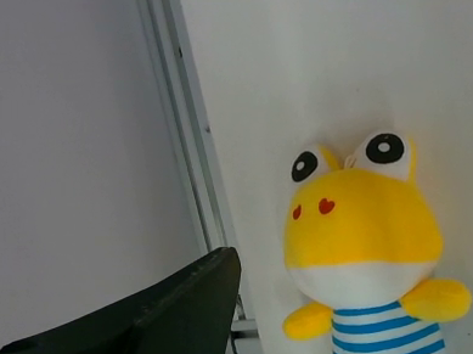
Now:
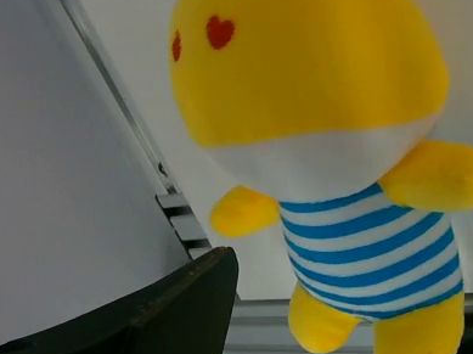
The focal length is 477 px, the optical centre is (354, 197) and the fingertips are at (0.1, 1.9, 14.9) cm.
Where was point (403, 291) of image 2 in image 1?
out of view
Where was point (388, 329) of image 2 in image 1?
out of view
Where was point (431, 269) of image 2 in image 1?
out of view
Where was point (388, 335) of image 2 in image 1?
out of view
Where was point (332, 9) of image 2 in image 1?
[383, 200]
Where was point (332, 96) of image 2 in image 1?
[378, 243]
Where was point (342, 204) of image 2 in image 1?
[375, 312]
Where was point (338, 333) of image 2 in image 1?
out of view
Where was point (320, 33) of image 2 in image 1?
[375, 211]
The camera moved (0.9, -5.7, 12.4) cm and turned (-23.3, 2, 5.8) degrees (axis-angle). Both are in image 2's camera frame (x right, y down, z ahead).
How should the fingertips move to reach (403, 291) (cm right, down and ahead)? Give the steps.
In image 1: out of view, so can't triangulate
Depth by eye ~ 19.4 cm
Right of the camera = (x - centre x) * depth / focal length = (403 - 354) * 19.4 / 477 = 2.0 cm
Down from the camera = (y - centre y) * depth / focal length = (291 - 197) * 19.4 / 477 = 3.8 cm
Offset = (right, down, depth) - fingertips = (2.0, 3.8, 19.4) - (0.1, 1.9, 14.9) = (1.9, 1.9, 4.5) cm
Would the fingertips close on that exact spot? no
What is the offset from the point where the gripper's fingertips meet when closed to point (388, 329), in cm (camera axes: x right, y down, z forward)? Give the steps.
In image 1: out of view, so can't triangulate
Depth by eye ~ 20.2 cm
Right of the camera = (x - centre x) * depth / focal length = (388 - 354) * 20.2 / 477 = 1.4 cm
Down from the camera = (y - centre y) * depth / focal length = (329 - 197) * 20.2 / 477 = 5.6 cm
Offset = (right, down, depth) - fingertips = (1.4, 5.6, 20.2) - (0.1, 1.9, 14.9) = (1.3, 3.7, 5.3) cm
Would the fingertips close on that exact spot? no
